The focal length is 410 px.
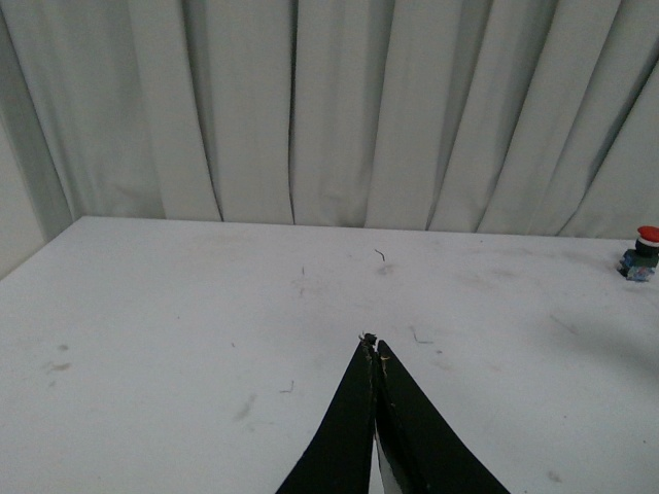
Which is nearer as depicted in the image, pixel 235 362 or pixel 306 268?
pixel 235 362

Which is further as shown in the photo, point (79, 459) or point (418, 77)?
point (418, 77)

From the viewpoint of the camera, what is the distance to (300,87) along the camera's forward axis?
0.56 metres

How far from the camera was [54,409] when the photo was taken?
1.246 feet

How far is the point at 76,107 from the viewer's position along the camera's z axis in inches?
22.96

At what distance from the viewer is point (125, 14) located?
521 mm

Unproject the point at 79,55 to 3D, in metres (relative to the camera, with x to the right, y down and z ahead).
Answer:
(-0.335, -0.266, 0.545)

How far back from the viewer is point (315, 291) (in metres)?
0.55

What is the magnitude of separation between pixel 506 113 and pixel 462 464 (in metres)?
0.61

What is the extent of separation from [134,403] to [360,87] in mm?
467

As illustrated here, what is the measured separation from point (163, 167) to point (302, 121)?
8.97 inches

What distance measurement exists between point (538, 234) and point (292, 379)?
0.52 meters

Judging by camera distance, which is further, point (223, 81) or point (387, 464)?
point (223, 81)

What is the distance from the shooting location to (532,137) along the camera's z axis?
1.898 feet

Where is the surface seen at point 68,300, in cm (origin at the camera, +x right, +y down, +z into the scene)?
(-33.5, 6.0, 52.2)

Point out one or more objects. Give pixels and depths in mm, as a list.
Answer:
- curtain (310, 103): 570 mm
- red-capped button (644, 252): 585 mm

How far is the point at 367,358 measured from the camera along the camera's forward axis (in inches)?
3.49

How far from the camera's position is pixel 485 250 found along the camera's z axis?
664 millimetres
